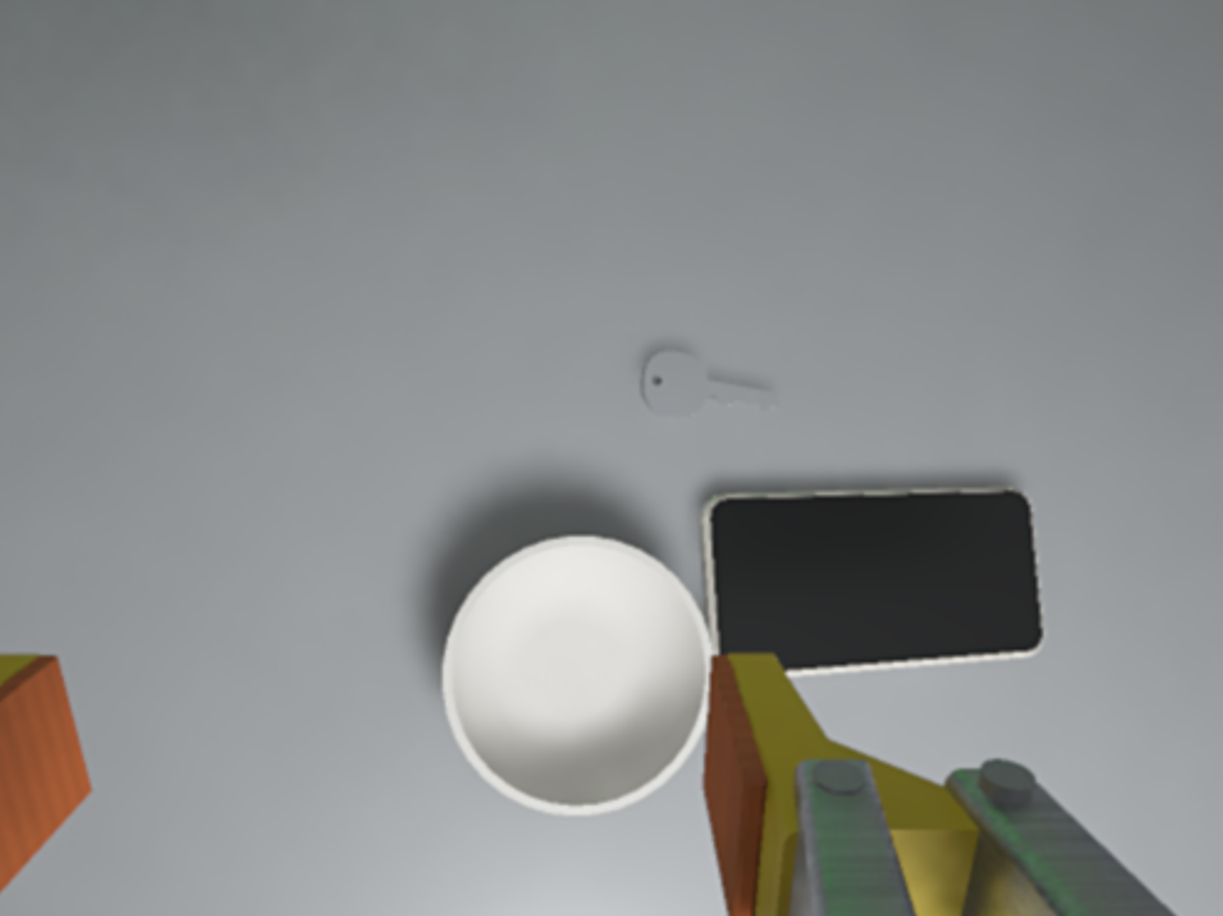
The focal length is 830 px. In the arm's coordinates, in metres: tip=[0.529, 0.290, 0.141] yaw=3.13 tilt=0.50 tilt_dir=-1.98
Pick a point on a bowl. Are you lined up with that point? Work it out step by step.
Bowl: pixel (577, 675)
Where the gripper would land: (407, 660)
Error right in the image: about 0.061 m
Error up in the image: about -0.006 m
Image right, in the arm's axes = (cos(yaw), sin(yaw)) = (cos(3.13), sin(3.13)) = (-1.000, 0.012)
Image up, in the arm's axes = (-sin(yaw), cos(yaw)) = (-0.012, -1.000)
Move = error right * image right + error up * image up = 0.061 * (-1.000, 0.012) + (-0.006) * (-0.012, -1.000) = (-0.061, 0.007) m
New position = tip + move = (0.529, 0.290) + (-0.061, 0.007) = (0.468, 0.297) m
Distance to move = sqrt((-0.061)^2 + 0.007^2) = 0.061 m
Lined up (within 0.02 m)? 0.061 >= 0.02, so no
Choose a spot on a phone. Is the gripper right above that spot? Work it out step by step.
Phone: pixel (872, 577)
Where the gripper would land: (407, 660)
Error right in the image: about 0.181 m
Error up in the image: about 0.031 m
Image right, in the arm's axes = (cos(yaw), sin(yaw)) = (cos(3.13), sin(3.13)) = (-1.000, 0.012)
Image up, in the arm's axes = (-sin(yaw), cos(yaw)) = (-0.012, -1.000)
Move = error right * image right + error up * image up = 0.181 * (-1.000, 0.012) + 0.031 * (-0.012, -1.000) = (-0.181, -0.029) m
New position = tip + move = (0.529, 0.290) + (-0.181, -0.029) = (0.348, 0.261) m
Distance to move = sqrt((-0.181)^2 + (-0.029)^2) = 0.183 m
Lined up (within 0.02 m)? 0.183 >= 0.02, so no
